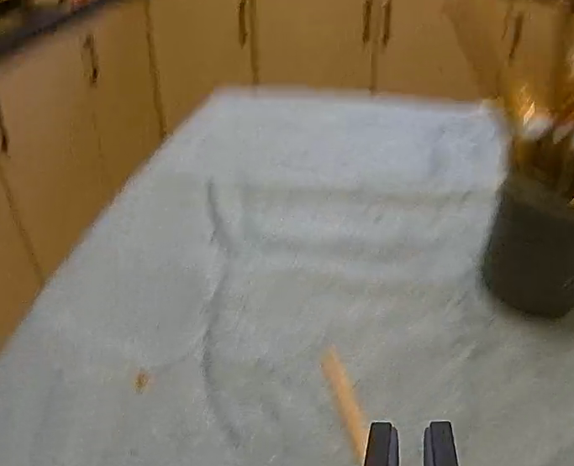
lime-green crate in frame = no
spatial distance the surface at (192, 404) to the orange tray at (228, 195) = no orange tray visible
dark holder position in the image = (545, 248)
